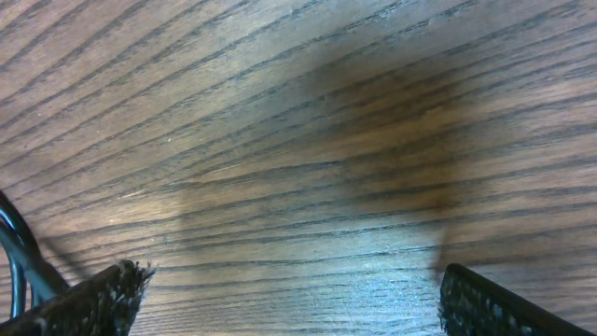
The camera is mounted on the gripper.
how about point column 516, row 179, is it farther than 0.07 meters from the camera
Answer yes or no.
yes
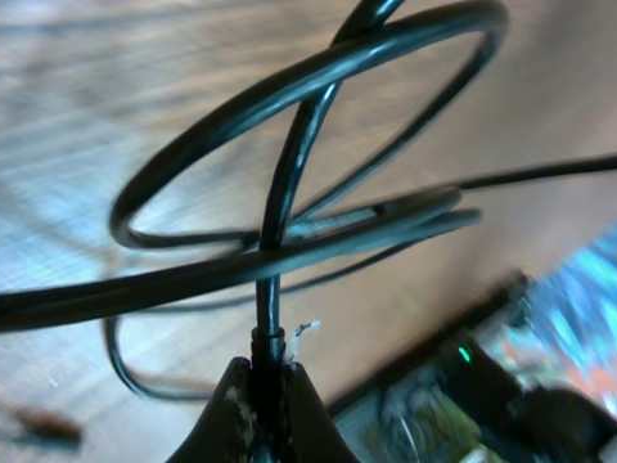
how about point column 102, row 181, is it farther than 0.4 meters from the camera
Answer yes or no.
no
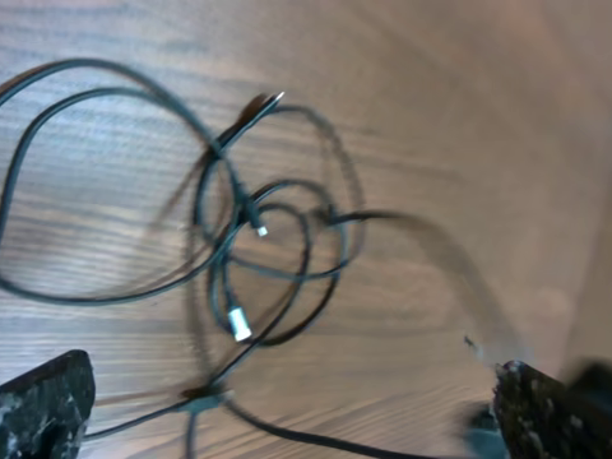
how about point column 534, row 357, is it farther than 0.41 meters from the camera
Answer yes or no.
yes
